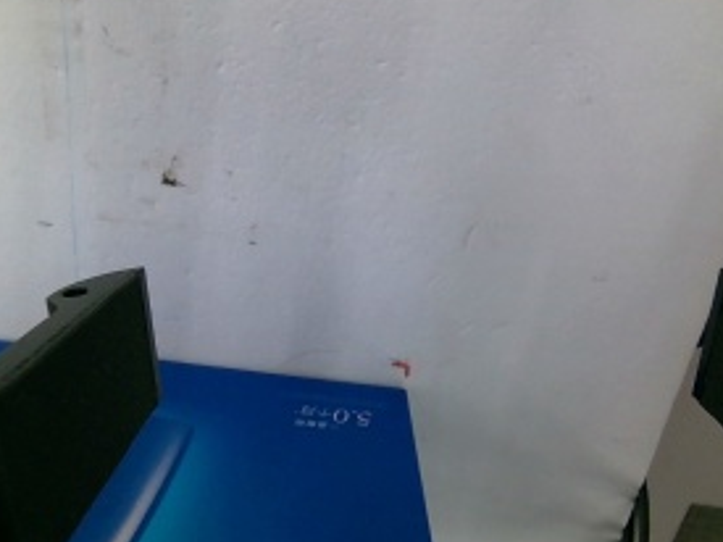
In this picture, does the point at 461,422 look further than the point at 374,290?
Yes

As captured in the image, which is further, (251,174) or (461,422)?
(461,422)

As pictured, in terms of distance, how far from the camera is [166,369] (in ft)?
0.868

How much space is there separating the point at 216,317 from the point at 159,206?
0.056 meters

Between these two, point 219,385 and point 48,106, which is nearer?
point 48,106

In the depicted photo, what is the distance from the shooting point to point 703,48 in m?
0.230

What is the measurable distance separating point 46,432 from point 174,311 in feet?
0.656

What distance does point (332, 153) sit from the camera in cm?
24.0

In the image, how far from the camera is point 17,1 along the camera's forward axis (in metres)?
0.216

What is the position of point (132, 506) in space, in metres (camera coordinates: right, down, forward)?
(-0.075, 0.077, 0.187)

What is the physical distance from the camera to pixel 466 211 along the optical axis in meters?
0.251

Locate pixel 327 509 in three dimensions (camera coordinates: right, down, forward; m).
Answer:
(-0.012, 0.084, 0.199)

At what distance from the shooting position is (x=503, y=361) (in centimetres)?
27.8

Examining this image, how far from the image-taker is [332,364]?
0.275 metres

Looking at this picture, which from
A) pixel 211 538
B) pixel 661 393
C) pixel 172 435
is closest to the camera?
pixel 211 538

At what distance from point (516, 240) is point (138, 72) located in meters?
0.174

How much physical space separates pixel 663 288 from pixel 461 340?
100 mm

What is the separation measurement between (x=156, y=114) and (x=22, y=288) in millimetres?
101

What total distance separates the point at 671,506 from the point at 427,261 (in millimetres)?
1238

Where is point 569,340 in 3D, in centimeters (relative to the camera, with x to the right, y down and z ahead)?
(10.2, 3.4, 27.5)

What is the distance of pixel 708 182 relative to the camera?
0.250 m

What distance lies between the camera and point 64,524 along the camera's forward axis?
0.071 metres

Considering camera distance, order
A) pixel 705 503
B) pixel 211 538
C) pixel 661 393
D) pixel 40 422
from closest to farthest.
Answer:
pixel 40 422, pixel 211 538, pixel 661 393, pixel 705 503
